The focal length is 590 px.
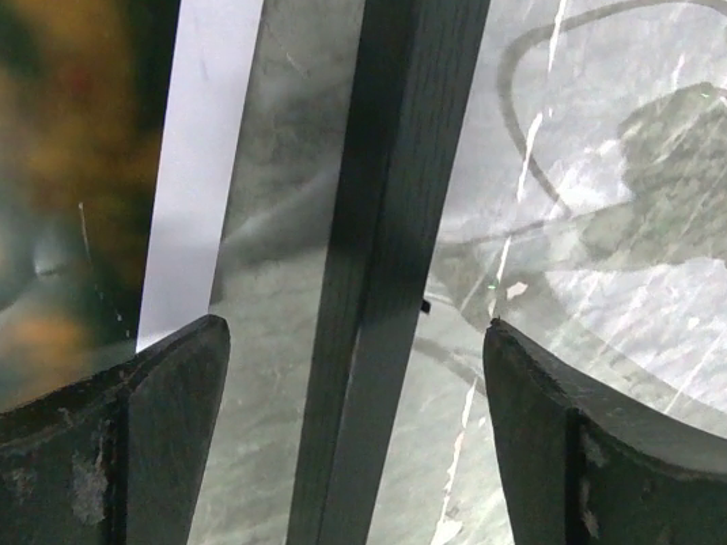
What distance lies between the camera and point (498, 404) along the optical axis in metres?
0.132

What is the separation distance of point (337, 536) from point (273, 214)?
0.350 feet

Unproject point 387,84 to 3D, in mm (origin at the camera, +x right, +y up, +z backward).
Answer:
(6, 42, -131)

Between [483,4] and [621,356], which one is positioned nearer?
[483,4]

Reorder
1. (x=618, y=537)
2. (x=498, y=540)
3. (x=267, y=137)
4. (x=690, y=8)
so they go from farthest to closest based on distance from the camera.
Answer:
1. (x=498, y=540)
2. (x=690, y=8)
3. (x=267, y=137)
4. (x=618, y=537)

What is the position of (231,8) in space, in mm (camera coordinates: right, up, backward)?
(-29, 57, -126)

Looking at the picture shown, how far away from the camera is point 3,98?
0.384ft

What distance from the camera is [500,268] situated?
19.8 centimetres

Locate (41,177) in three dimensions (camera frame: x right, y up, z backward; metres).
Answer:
(-0.070, 0.021, -0.127)

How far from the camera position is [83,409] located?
0.086 m

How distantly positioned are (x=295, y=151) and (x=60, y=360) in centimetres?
8.0

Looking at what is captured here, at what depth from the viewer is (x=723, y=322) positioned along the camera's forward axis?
0.274 metres

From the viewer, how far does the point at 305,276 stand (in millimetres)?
169

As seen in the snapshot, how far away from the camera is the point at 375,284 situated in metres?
0.148

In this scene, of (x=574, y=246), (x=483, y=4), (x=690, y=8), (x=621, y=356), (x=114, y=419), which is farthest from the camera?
(x=621, y=356)

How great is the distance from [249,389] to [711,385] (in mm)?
245

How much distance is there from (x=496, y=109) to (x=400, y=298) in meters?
0.063

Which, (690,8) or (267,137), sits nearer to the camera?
(267,137)

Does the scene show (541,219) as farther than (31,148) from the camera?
Yes

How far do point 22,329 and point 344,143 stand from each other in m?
0.091

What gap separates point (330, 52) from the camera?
0.462 feet

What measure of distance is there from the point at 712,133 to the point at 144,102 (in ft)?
0.633

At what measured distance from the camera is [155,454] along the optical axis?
0.103 metres
